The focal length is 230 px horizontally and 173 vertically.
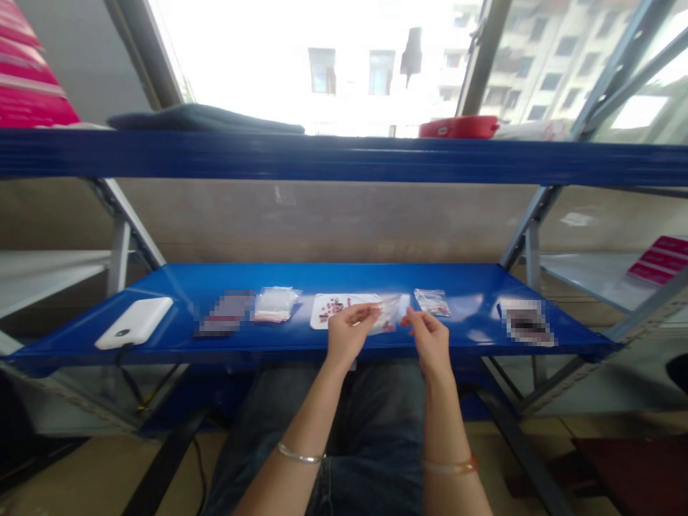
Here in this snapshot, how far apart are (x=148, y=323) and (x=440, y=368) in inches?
21.41

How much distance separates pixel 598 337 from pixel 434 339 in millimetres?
417

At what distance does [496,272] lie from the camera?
2.562ft

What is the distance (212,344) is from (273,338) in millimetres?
129

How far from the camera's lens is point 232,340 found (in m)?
0.49

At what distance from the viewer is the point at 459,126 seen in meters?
0.24

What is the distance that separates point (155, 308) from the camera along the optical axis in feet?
1.70

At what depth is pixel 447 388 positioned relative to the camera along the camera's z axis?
283 millimetres

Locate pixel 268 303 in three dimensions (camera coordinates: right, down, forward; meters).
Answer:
(-0.166, 0.135, 0.519)

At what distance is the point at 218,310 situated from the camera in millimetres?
508

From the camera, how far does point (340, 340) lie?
0.32 metres

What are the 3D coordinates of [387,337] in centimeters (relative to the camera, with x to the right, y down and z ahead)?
(7.9, 18.9, 40.6)

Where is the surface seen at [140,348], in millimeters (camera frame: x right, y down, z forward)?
(-367, 218, 438)

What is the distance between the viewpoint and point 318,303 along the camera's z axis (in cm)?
55.1

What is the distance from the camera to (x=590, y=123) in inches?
19.06

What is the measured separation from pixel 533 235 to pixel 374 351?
25.57 inches
